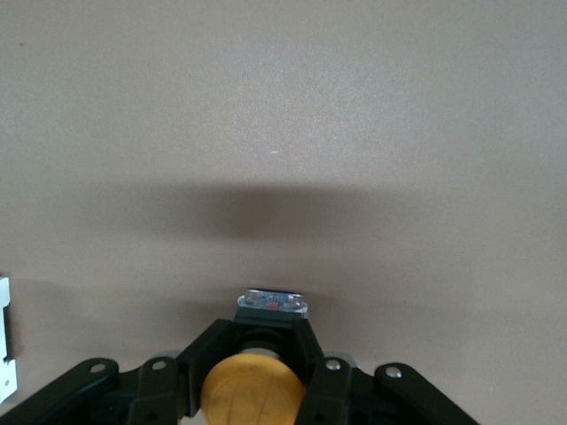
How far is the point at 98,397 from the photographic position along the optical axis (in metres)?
0.10

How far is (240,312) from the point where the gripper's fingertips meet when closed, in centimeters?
1.7

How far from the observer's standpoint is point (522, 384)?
0.20 metres

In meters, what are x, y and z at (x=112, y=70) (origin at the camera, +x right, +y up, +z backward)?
(-0.093, 0.077, -0.182)

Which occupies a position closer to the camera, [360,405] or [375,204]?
[360,405]

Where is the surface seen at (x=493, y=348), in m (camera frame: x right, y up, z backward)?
(0.123, -0.079, -0.200)

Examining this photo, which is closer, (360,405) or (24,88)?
(360,405)

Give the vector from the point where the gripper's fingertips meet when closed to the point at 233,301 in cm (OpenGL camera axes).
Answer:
(-1.9, 0.9, -3.4)

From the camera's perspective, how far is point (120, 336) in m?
0.20

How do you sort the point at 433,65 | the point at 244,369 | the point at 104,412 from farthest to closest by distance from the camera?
the point at 433,65 → the point at 244,369 → the point at 104,412

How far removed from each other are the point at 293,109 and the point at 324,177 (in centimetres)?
4.0

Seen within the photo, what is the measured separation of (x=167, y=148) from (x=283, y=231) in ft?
0.26

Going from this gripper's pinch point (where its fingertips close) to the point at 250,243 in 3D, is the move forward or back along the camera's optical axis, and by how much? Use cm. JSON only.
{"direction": "forward", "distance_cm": 3.0}

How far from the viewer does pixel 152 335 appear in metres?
0.20

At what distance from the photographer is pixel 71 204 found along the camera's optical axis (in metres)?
0.19

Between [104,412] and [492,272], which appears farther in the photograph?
[492,272]

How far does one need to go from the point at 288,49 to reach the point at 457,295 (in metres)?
0.17

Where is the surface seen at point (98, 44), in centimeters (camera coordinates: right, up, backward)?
(-9.9, 9.0, -18.0)

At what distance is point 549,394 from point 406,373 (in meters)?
0.16

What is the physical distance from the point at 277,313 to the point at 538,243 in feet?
0.50

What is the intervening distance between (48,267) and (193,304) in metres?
0.09

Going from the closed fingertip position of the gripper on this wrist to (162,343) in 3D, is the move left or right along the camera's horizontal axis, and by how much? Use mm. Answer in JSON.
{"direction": "left", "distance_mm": 62}

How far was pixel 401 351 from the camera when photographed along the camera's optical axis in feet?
0.66

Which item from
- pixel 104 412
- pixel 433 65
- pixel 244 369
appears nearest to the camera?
pixel 104 412

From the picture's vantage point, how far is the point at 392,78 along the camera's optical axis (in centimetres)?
18.1

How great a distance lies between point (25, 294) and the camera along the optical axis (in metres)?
0.20

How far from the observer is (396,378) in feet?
0.35
